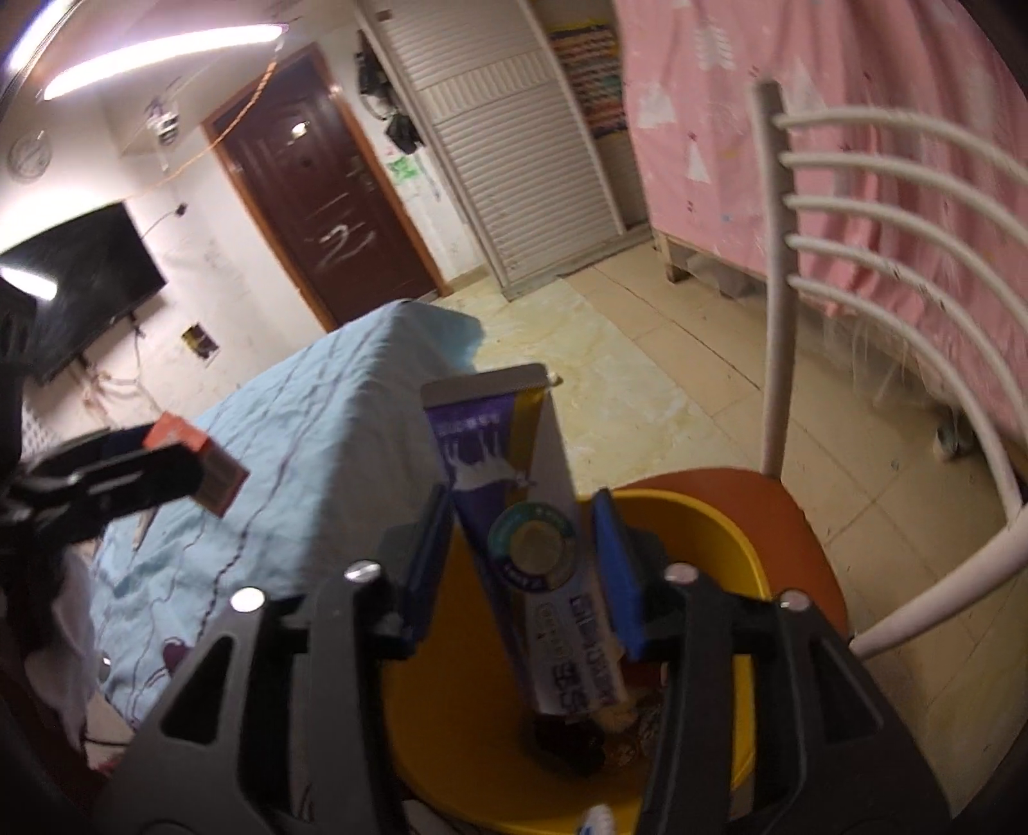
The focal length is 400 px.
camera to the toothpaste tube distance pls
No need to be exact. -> 11 cm.
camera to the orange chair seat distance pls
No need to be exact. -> 31 cm.
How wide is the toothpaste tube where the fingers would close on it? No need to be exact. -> 3 cm.
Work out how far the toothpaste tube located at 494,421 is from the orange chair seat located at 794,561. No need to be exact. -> 39 cm.
